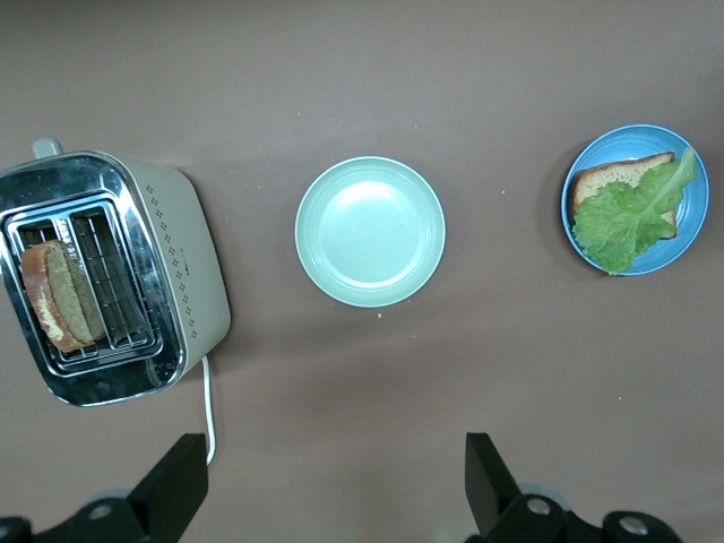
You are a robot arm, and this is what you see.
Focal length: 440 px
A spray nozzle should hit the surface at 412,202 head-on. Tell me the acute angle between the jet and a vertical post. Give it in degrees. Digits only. 15
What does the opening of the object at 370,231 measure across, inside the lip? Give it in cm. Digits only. 18.3
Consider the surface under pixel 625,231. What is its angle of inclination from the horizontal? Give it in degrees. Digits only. 12
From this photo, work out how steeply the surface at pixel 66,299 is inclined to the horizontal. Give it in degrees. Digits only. 88
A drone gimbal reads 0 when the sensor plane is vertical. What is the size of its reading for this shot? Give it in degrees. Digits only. 82
